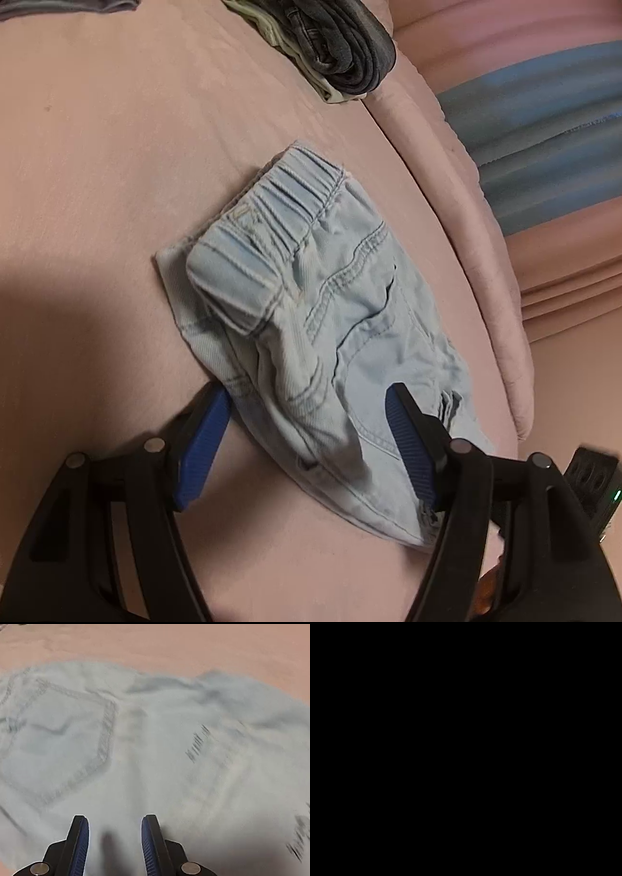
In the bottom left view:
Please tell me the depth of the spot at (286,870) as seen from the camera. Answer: Around 11.0 centimeters.
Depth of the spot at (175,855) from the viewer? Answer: Around 8.8 centimeters.
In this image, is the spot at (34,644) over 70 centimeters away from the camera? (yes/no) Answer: No.
